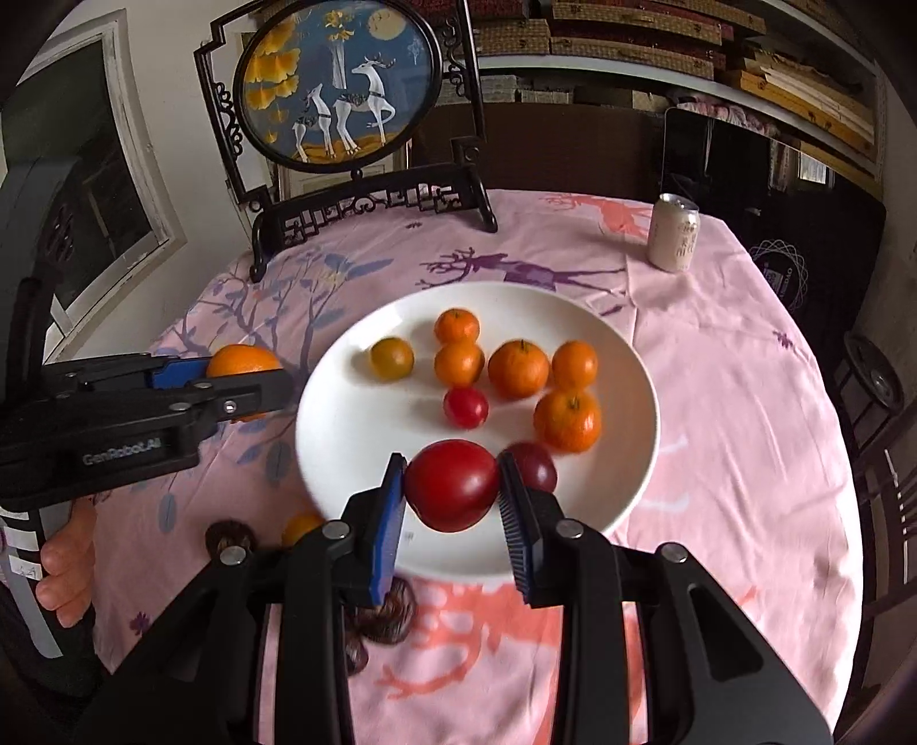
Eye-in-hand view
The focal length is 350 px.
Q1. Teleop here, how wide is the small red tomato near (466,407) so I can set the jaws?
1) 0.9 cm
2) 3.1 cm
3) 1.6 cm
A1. 2

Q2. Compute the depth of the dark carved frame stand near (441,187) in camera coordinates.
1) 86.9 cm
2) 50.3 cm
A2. 2

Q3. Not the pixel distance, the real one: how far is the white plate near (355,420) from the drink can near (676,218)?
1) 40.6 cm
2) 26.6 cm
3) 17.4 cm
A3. 1

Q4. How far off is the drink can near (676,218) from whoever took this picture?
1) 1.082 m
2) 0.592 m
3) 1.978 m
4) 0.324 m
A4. 4

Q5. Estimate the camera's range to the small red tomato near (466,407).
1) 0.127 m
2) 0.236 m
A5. 2

